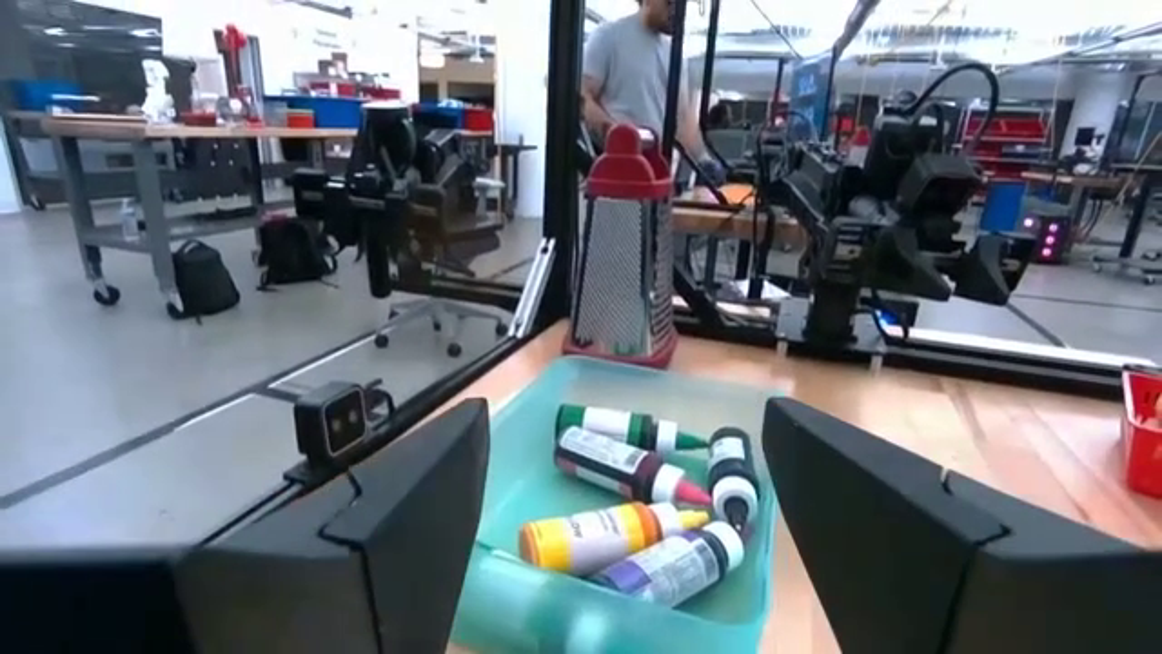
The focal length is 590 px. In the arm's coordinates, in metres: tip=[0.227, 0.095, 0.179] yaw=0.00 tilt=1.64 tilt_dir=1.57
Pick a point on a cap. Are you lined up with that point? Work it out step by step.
Cap: at (723, 533)
Going straight down, the gripper lands: below the picture
Offset right in the picture ≈ 0.078 m
Offset up in the picture ≈ 0.189 m
Picture right, in the arm's axes = (cos(yaw), sin(yaw)) = (cos(0.00), sin(0.00)) = (1.000, 0.000)
Picture up, in the arm's axes = (-sin(yaw), cos(yaw)) = (0.000, 1.000)
Move = offset right × picture right + offset up × picture up = 0.078 × (1.000, 0.000) + 0.189 × (0.000, 1.000) = (0.078, 0.189) m
New position = tip + move = (0.227, 0.095) + (0.078, 0.189) = (0.305, 0.284) m
Distance to move = √(0.078² + 0.189²) = 0.204 m
Lined up (within 0.02 m)? 0.204 ≥ 0.02, so no
